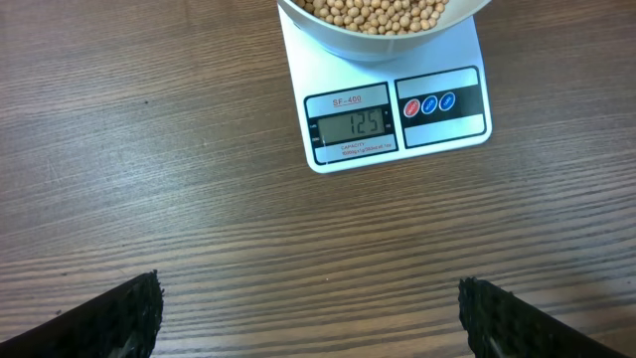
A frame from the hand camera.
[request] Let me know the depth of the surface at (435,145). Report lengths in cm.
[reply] roughly 25.9 centimeters
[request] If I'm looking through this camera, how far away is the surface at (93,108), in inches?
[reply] roughly 11.0 inches
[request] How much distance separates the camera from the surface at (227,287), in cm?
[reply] roughly 27.2 centimeters
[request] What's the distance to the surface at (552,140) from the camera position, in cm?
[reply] roughly 27.4 centimeters
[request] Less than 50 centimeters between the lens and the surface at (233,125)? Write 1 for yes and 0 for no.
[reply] 1
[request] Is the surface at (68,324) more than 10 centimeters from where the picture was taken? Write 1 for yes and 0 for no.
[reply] 0
